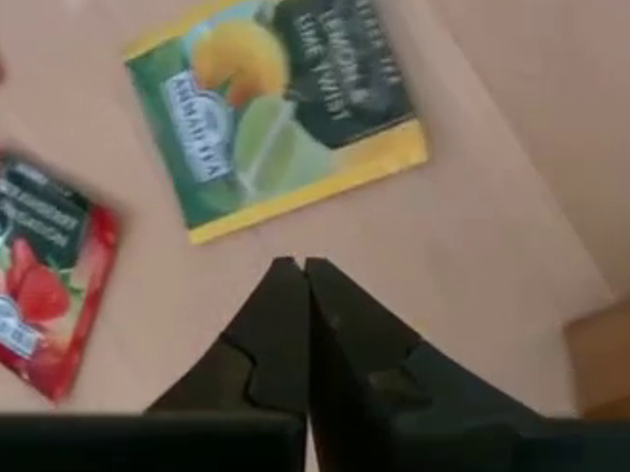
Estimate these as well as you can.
The camera sees the spot at (59,389) at a depth of 211 millimeters.
The camera sees the spot at (332,394) at a depth of 83 millimeters.
The camera sees the spot at (364,301) at a depth of 92 millimeters.
The camera sees the spot at (429,143) at a depth of 161 millimeters.
The camera sees the spot at (505,284) at a depth of 162 millimeters.
